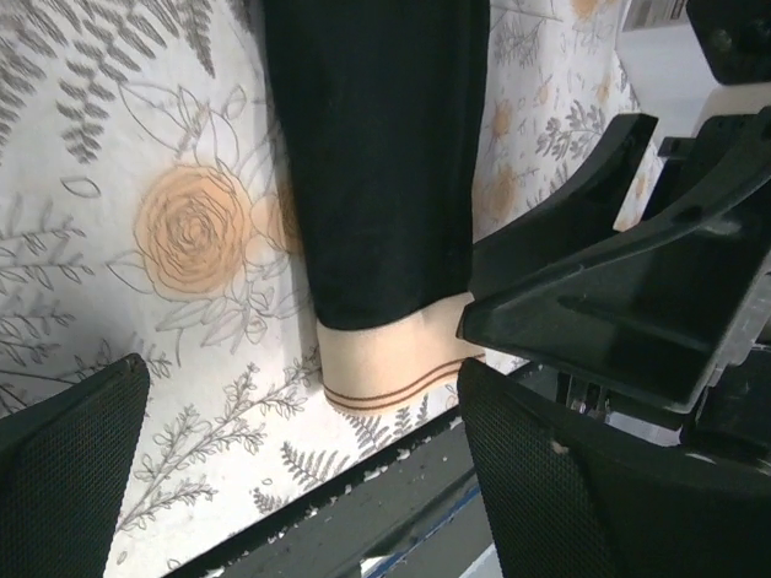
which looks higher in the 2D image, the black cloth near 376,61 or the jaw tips The black cloth near 376,61 is higher in the 2D image.
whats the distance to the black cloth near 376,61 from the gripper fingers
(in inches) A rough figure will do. Something like 4 inches.
